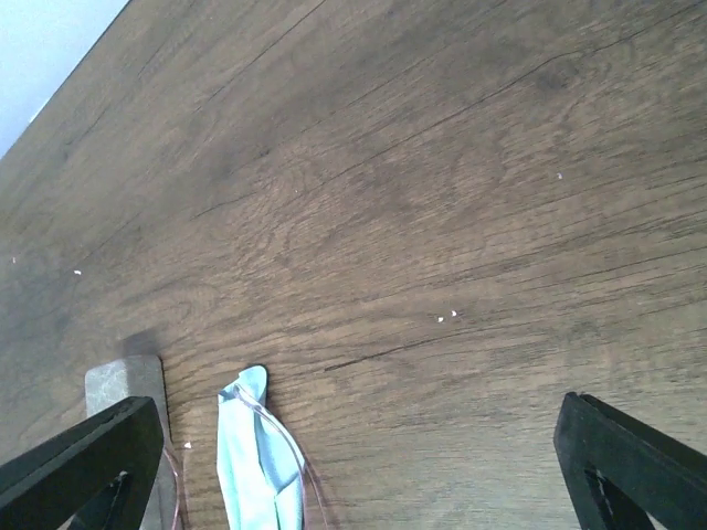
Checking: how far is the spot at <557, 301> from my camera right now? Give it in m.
0.193m
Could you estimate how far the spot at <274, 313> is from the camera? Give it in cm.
29.1cm
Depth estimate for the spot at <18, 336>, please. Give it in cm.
53.9cm
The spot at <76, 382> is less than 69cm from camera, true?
Yes
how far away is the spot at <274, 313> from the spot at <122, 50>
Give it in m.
0.344m
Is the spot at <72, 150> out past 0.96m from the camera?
No
